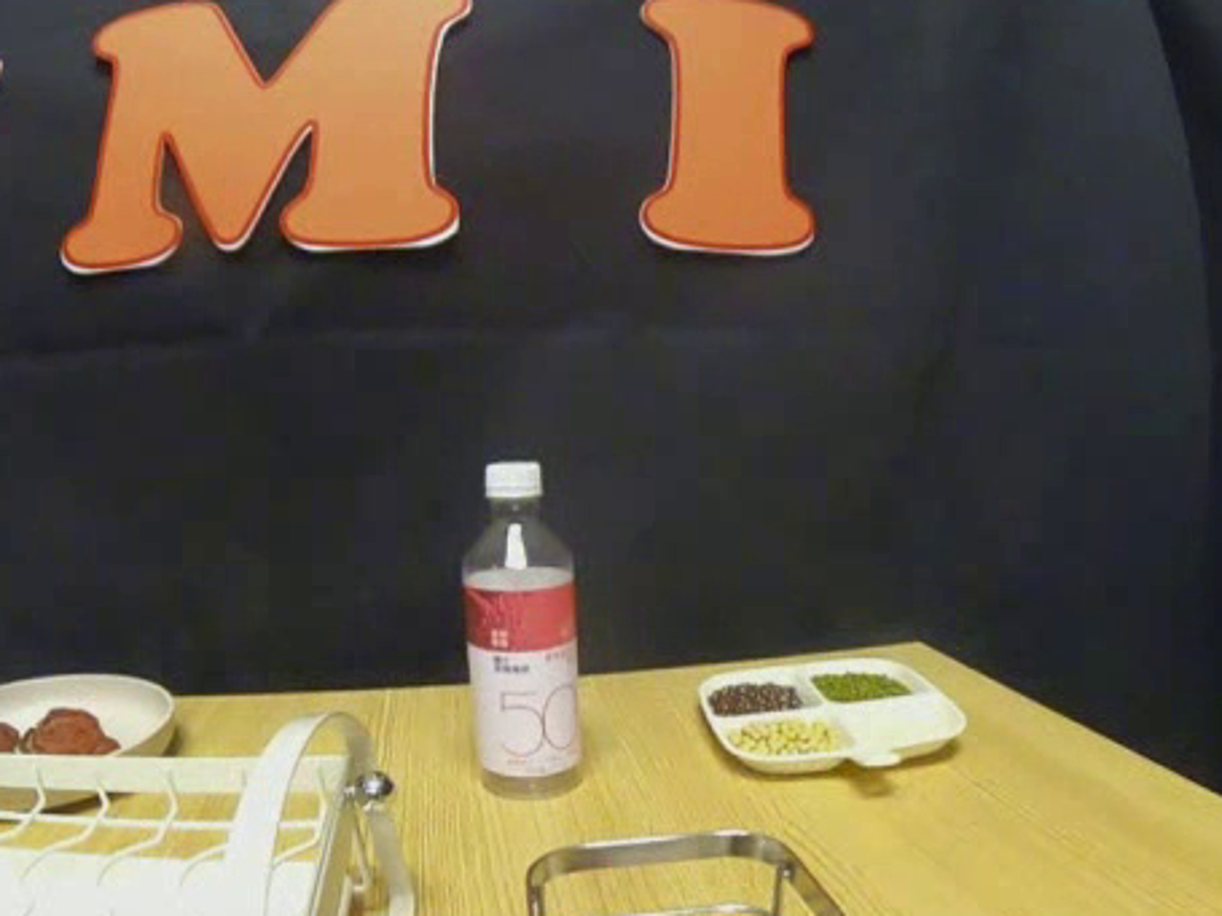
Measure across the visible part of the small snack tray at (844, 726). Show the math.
True size ≈ 15.5 cm
Opposite edges: (708, 723), (957, 705)
Size in the image = sqrt((957 - 708)^2 + (723 - 705)^2) = 250 px
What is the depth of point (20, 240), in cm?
58.1
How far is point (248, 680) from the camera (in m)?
0.697
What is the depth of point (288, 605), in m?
0.691
